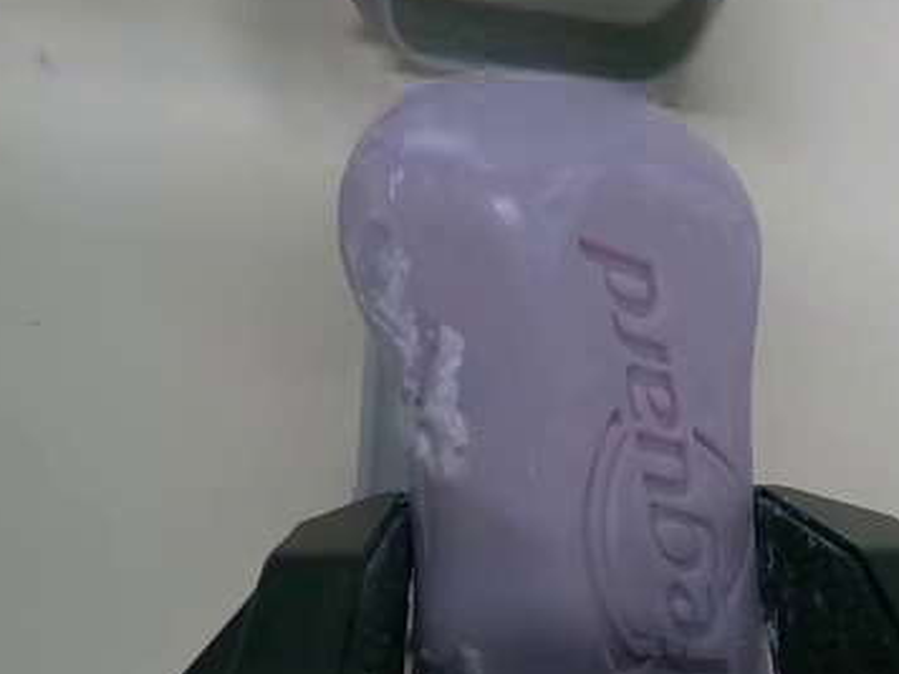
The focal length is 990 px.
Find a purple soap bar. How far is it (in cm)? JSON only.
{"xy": [549, 246], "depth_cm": 9.0}
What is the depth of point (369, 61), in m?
0.196
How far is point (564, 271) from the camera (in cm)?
9.1
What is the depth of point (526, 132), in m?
0.095
